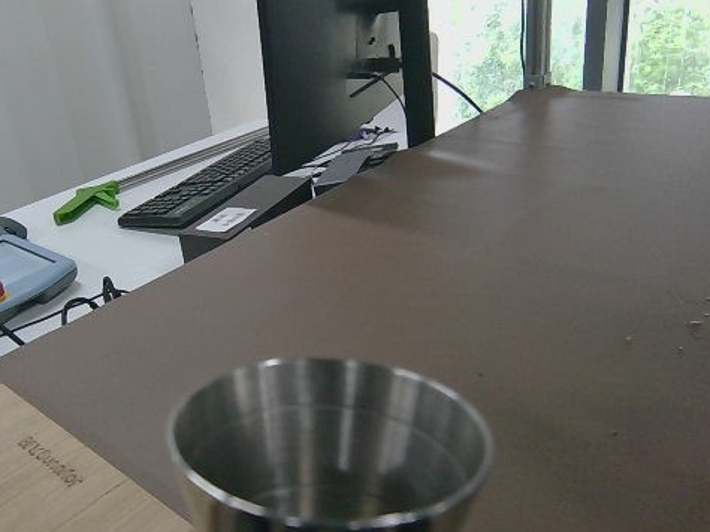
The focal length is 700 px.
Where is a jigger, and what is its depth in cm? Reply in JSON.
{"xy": [332, 474], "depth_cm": 22.8}
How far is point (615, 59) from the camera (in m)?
2.350
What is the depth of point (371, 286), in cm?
62.8
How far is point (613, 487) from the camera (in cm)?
38.1
